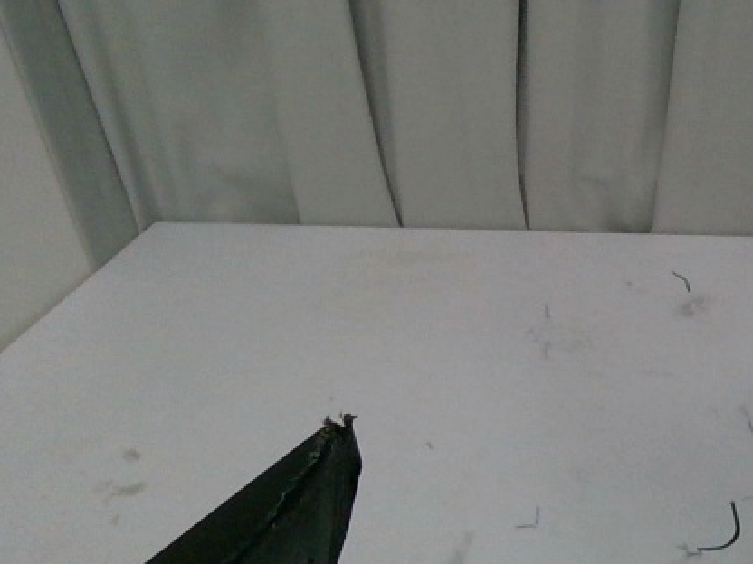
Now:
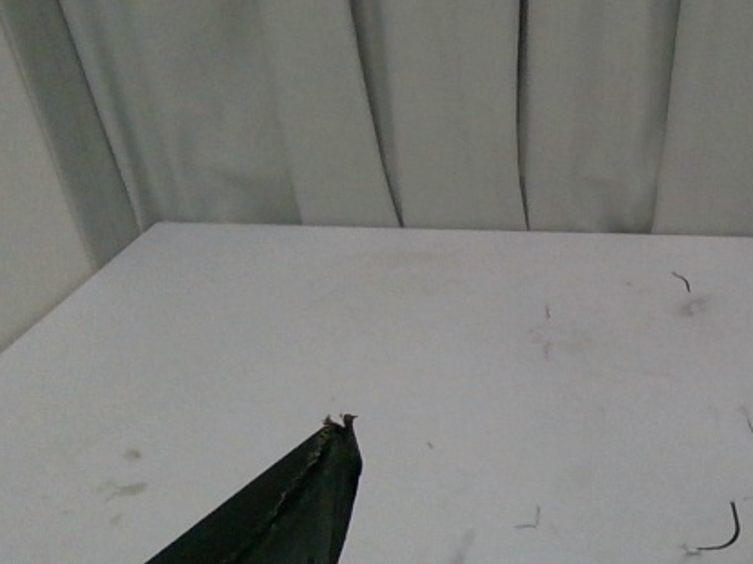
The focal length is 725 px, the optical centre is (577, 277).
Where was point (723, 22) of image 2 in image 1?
[722, 21]
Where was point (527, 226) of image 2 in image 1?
[526, 226]
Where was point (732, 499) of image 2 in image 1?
[732, 499]
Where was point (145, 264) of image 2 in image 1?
[144, 264]
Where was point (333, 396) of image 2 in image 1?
[332, 396]
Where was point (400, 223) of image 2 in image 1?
[400, 222]
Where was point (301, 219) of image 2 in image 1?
[300, 218]
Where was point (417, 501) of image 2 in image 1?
[416, 502]
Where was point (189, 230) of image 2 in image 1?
[188, 230]
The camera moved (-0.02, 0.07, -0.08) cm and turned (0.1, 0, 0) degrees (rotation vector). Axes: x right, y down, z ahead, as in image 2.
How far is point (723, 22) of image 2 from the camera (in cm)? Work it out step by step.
In image 1: (722, 21)
Lens distortion: small
Without the rotation = (722, 21) rotated by (-0.1, 0, 0) degrees = (722, 22)
Parallax in x = 722 - 723 = -1 px, too small to triangulate
Depth ≈ 56.3 cm
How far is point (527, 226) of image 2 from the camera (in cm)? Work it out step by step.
In image 1: (526, 226)
Lens distortion: small
Without the rotation = (526, 226) rotated by (-0.1, 0, 0) degrees = (526, 227)
Parallax in x = 526 - 527 = -1 px, too small to triangulate
Depth ≈ 70.2 cm
